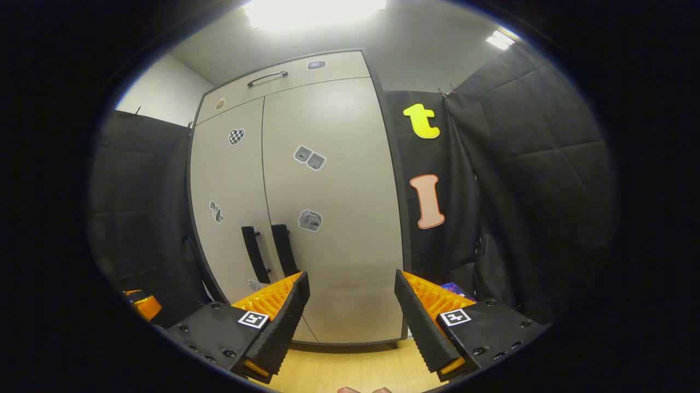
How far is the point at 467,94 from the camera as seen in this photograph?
52.6 centimetres

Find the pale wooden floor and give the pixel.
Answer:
[355,371]

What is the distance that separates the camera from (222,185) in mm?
325

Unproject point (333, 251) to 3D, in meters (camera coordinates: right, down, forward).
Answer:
(-0.032, 0.110, 0.321)

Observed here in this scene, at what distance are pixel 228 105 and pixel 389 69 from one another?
3.968 ft

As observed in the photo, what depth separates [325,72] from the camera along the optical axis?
11.91 inches

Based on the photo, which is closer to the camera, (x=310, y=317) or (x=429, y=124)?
(x=310, y=317)

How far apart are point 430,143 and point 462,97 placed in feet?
1.359

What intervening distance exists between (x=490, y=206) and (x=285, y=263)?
2.583 feet

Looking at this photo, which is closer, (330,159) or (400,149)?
(330,159)

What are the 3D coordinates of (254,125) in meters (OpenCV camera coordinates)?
(-0.215, -0.192, 0.316)

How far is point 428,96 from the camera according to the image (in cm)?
85.9

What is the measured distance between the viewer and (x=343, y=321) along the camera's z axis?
13.08 inches

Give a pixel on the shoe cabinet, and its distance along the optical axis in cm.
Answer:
(389, 164), 30.7 cm

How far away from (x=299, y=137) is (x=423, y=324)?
1.172ft

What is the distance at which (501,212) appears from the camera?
1.650ft

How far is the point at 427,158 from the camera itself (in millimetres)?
964

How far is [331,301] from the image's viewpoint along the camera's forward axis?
0.329m
